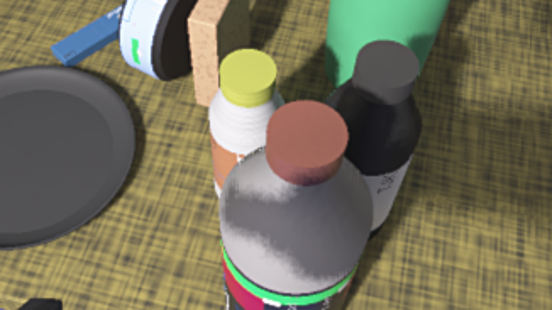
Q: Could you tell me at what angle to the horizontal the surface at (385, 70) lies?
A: 0°
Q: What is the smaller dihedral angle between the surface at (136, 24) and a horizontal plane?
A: 55°
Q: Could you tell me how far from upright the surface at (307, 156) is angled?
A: 90°
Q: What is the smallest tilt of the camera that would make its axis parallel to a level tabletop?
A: 57°
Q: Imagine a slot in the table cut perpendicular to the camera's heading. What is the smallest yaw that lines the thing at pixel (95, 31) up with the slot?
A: 45°
